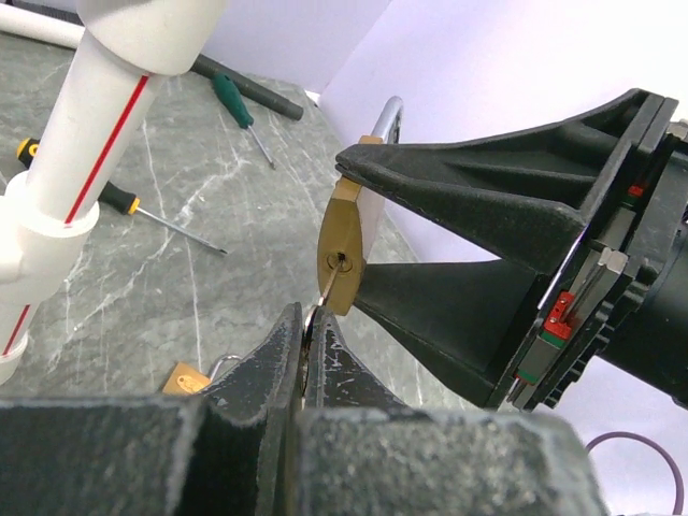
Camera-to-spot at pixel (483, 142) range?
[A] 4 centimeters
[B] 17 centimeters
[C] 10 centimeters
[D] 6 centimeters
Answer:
B
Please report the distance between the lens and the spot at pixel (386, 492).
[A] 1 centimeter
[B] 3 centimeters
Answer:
B
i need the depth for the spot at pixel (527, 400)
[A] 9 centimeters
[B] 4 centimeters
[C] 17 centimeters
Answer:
C
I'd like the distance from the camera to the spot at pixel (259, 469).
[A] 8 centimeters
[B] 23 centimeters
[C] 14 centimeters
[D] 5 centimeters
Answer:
D
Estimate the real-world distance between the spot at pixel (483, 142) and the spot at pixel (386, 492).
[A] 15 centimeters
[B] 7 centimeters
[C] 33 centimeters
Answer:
A
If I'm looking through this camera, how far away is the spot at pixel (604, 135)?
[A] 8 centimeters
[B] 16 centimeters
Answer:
B
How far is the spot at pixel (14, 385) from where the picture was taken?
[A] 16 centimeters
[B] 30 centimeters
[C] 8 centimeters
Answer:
B
